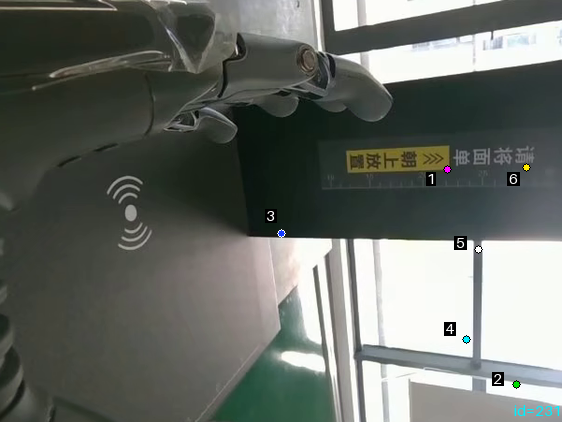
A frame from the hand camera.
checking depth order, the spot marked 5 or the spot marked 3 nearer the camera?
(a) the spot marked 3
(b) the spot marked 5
(a)
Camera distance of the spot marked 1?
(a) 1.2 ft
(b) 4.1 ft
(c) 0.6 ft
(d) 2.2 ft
(a)
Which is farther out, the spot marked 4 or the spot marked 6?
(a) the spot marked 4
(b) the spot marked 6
(a)
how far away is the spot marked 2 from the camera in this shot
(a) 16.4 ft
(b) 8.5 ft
(b)
